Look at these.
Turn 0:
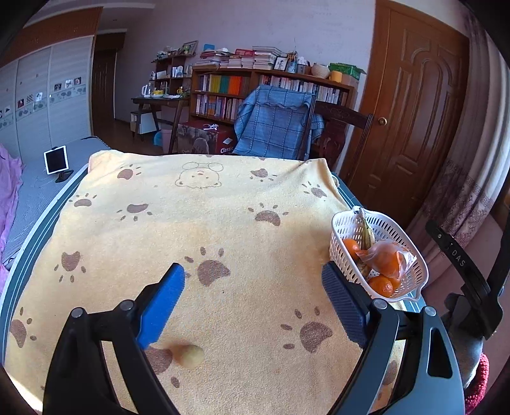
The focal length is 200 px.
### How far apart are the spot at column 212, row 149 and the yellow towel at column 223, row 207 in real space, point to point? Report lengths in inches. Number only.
51.7

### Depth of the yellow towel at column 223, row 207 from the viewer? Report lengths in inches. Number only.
14.0

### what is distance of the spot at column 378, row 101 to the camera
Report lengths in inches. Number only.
43.1

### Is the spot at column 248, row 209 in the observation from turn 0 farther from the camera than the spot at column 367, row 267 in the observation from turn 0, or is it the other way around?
spot at column 248, row 209 in the observation from turn 0

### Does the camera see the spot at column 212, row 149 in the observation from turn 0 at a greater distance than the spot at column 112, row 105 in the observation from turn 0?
No.

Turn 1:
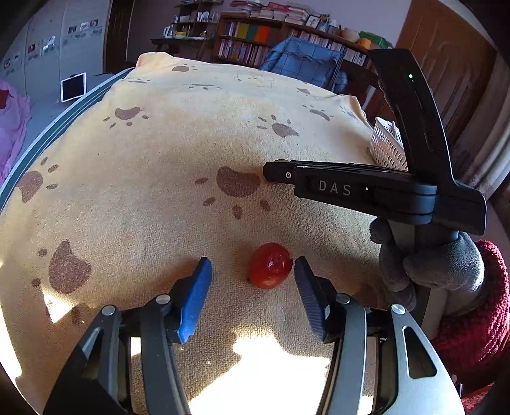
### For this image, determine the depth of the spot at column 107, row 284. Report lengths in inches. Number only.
3.7

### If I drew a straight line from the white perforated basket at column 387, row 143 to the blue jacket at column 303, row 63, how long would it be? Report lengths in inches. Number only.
50.0

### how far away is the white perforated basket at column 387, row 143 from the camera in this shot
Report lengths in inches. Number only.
10.1

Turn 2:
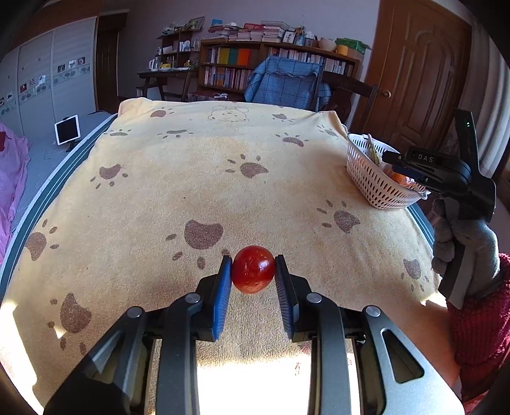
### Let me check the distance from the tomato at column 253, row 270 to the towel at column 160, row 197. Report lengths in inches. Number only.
7.0

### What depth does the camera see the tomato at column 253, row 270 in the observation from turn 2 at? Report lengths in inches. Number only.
4.4

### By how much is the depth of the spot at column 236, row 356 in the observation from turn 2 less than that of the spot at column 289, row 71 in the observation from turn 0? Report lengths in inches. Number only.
43.7

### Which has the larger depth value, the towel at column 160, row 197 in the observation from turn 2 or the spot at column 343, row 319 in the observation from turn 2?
towel at column 160, row 197 in the observation from turn 2

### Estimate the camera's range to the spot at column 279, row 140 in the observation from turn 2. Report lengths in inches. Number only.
15.0

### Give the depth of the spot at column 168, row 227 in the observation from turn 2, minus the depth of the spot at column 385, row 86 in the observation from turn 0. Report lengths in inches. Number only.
-31.5

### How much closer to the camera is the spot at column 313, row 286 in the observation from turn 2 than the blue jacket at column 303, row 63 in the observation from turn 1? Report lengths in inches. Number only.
35.9

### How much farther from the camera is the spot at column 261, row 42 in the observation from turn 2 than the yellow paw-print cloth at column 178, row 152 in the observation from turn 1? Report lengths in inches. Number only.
40.3

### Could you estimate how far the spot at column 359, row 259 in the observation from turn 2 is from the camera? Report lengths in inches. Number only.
8.3

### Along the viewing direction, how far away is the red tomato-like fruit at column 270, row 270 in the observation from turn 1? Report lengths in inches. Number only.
4.4

